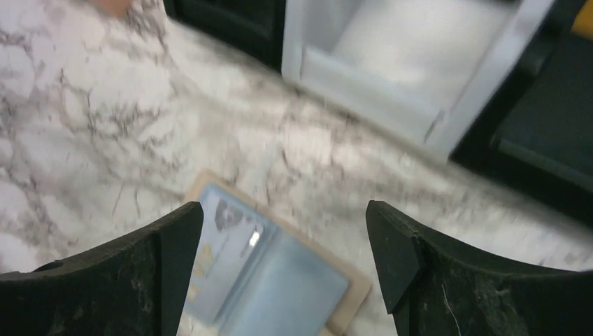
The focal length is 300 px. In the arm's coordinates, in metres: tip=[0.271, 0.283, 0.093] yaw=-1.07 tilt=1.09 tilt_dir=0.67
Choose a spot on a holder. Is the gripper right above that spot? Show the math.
Holder: pixel (273, 281)
Spot straight below the gripper: (321, 213)
Error right in the image ≈ -0.034 m
Error up in the image ≈ -0.048 m
Image right, in the arm's axes = (cos(yaw), sin(yaw)) = (cos(-1.07), sin(-1.07)) = (0.480, -0.877)
Image up, in the arm's axes = (-sin(yaw), cos(yaw)) = (0.877, 0.480)
Move = error right * image right + error up * image up = -0.034 * (0.480, -0.877) + (-0.048) * (0.877, 0.480) = (-0.058, 0.007) m
Target = tip + move = (0.271, 0.283) + (-0.058, 0.007) = (0.213, 0.290) m
Length of the move = sqrt((-0.058)^2 + 0.007^2) = 0.058 m
Lined up (within 0.02 m)? 0.058 >= 0.02, so no
